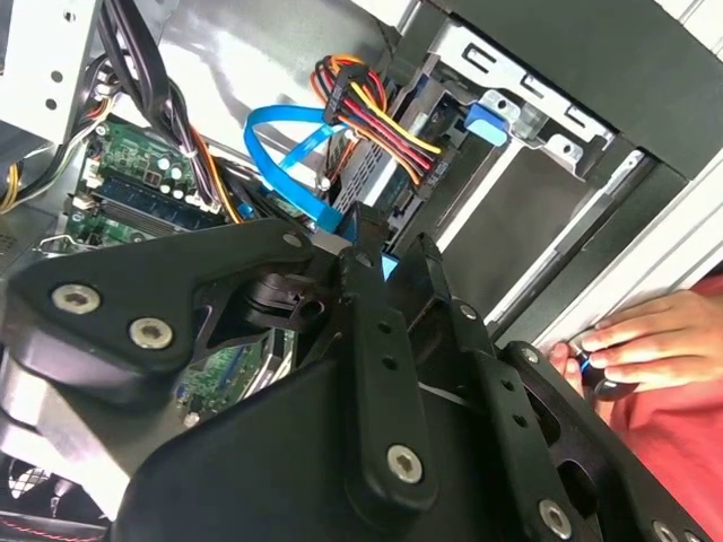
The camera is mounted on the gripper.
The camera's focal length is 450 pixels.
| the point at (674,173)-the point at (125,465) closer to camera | the point at (125,465) |
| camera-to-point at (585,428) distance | 4 inches |
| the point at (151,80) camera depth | 8 inches |
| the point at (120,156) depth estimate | 12 inches |
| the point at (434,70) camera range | 8 inches |
